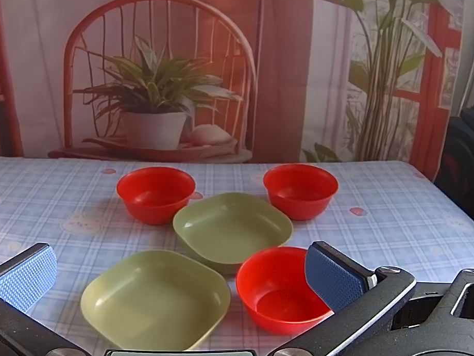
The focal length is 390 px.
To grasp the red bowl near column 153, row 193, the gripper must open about 4.3 in.
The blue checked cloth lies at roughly 22.0 in from the camera.
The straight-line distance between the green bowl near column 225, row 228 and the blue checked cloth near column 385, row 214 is 10.6 in.
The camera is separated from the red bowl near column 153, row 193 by 24.2 in.
